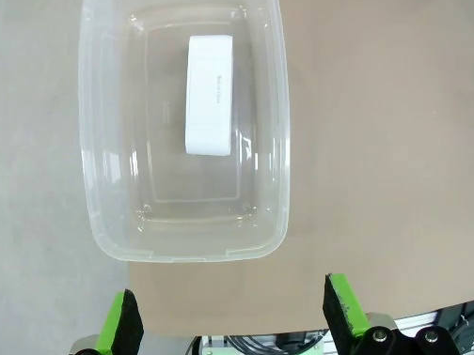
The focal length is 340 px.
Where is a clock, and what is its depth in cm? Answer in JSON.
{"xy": [210, 95], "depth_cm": 35.1}
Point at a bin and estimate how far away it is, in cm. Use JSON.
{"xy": [185, 250], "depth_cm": 36.5}
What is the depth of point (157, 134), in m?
0.433
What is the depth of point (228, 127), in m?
0.356
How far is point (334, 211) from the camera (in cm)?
43.6
